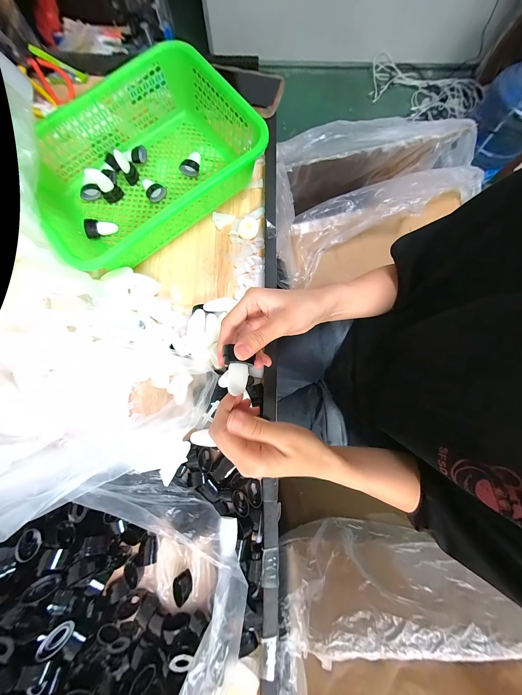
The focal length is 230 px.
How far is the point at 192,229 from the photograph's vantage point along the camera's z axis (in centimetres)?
42.5

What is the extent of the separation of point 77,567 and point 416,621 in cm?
50.5

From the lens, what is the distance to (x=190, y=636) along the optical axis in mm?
284

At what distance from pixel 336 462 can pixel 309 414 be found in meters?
0.21

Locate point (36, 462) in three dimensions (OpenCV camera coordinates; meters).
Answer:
(-0.280, 0.143, 0.286)

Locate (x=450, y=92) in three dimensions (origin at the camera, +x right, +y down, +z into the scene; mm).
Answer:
(1038, -1402, 1257)

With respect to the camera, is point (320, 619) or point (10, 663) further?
point (320, 619)

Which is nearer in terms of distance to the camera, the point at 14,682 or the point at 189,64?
the point at 14,682

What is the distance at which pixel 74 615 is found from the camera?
0.29m

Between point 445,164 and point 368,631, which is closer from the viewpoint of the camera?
point 368,631

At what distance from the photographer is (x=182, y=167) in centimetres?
42.2

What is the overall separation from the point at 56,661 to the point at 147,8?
6.428 feet

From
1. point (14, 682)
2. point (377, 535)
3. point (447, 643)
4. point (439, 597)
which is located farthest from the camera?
point (377, 535)

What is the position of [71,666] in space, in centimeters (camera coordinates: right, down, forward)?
(-22.8, 38.4, 27.6)

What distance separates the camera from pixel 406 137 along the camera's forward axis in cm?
53.2

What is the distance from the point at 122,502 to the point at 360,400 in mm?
376

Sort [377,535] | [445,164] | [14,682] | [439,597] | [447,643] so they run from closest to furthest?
[14,682] → [447,643] → [439,597] → [377,535] → [445,164]

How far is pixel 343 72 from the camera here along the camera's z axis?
4.374 ft

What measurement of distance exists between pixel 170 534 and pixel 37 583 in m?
0.18

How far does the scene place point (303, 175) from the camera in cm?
57.2

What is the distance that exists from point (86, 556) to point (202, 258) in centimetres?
45.5

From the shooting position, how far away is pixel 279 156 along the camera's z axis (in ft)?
1.69

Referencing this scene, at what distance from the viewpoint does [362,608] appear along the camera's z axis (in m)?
0.38
